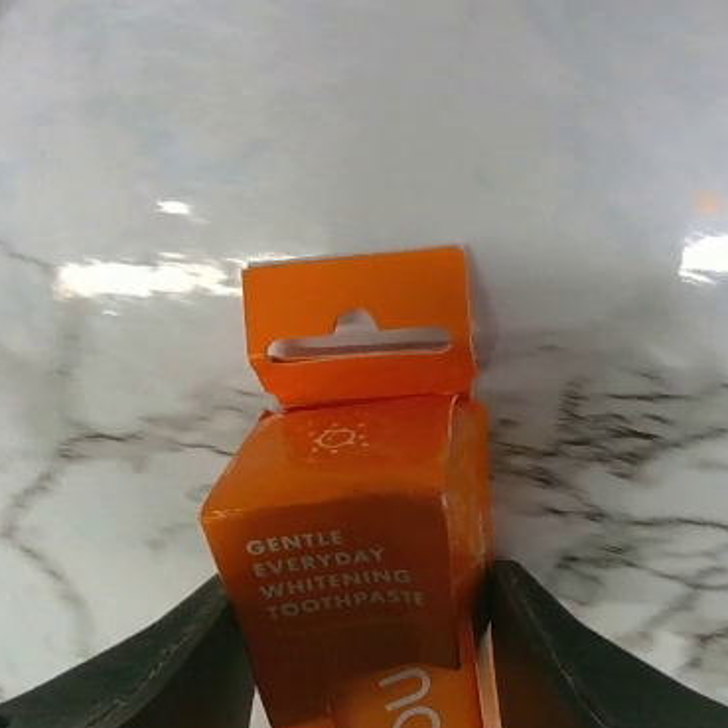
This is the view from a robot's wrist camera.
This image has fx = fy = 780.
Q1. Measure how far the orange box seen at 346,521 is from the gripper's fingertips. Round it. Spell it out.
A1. Four centimetres

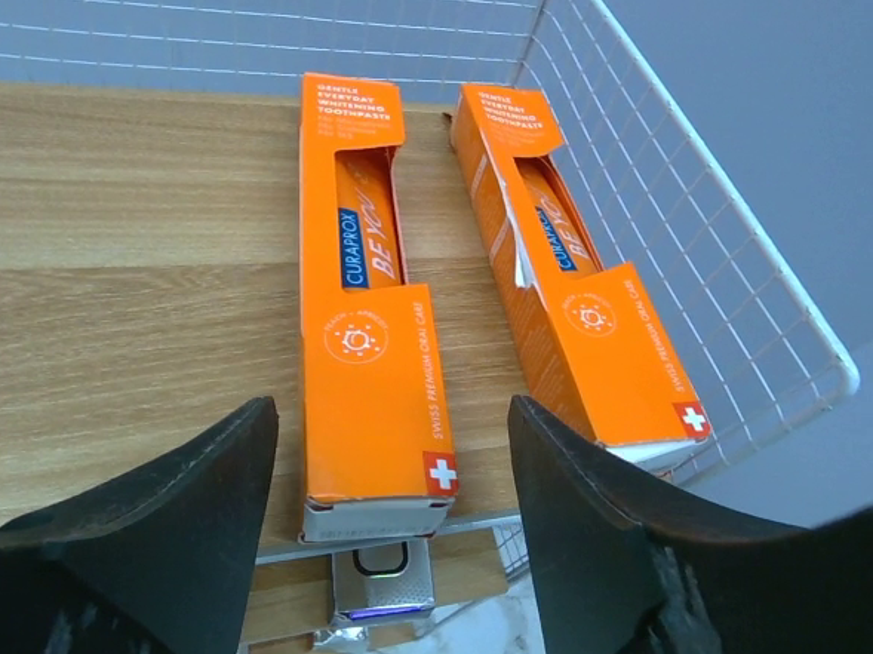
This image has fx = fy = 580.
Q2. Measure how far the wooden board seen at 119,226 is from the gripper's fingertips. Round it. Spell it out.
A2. Twelve centimetres

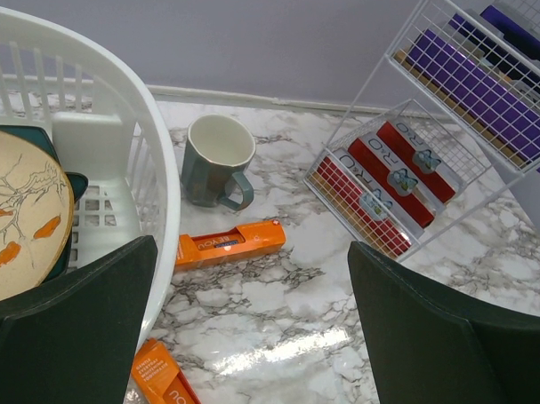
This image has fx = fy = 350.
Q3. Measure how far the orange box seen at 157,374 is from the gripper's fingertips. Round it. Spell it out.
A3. Twenty-five centimetres

